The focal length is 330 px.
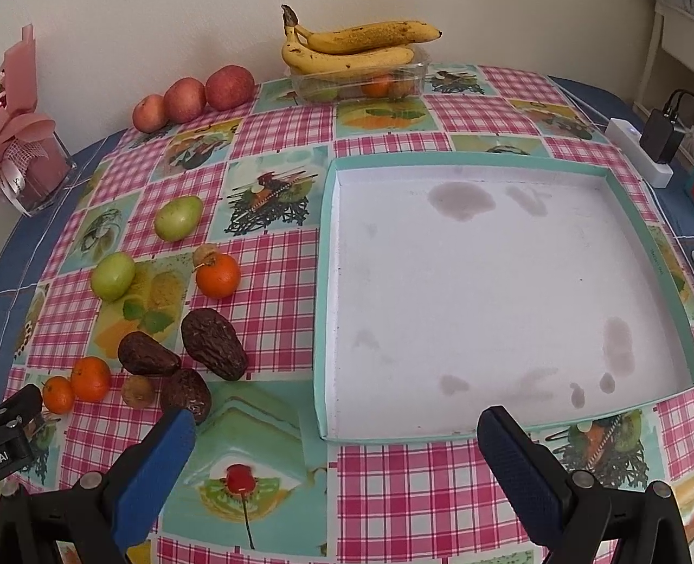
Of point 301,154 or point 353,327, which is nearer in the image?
point 353,327

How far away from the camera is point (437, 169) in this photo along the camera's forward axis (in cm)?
28.7

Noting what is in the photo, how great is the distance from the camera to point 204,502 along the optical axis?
0.164 meters

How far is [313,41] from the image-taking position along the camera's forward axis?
0.360 m

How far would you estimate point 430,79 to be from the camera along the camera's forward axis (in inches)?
17.11

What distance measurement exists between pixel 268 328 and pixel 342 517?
138 millimetres

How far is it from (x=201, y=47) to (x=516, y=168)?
1.723ft

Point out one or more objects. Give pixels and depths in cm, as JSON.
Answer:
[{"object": "shallow teal-rimmed tray", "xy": [571, 238], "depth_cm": 24.3}]

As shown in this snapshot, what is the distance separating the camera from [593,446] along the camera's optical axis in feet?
0.507

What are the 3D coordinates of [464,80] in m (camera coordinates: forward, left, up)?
(0.426, -0.184, 0.317)

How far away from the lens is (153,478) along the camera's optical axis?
64mm

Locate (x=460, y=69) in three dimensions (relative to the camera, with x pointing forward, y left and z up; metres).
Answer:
(0.448, -0.189, 0.358)

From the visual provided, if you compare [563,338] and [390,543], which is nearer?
[390,543]

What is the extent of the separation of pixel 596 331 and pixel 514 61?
20.07 inches

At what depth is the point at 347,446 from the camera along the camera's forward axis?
0.596 feet

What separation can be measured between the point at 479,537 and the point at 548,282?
0.186m

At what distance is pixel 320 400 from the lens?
0.172m

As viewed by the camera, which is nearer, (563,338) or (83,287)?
(563,338)
